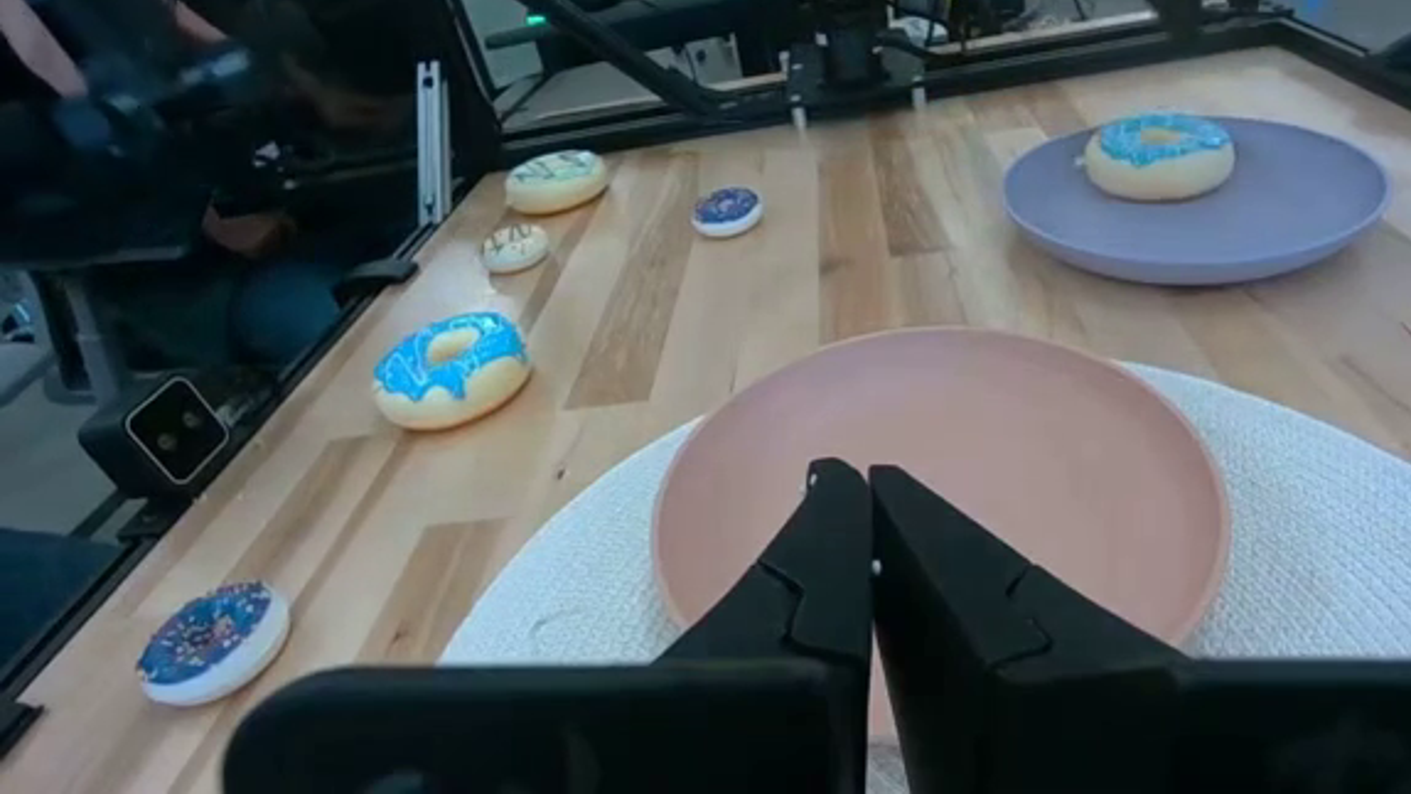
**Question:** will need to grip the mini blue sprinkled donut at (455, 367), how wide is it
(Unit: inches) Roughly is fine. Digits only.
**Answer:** 3

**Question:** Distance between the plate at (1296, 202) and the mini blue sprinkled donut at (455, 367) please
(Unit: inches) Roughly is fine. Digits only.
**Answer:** 18

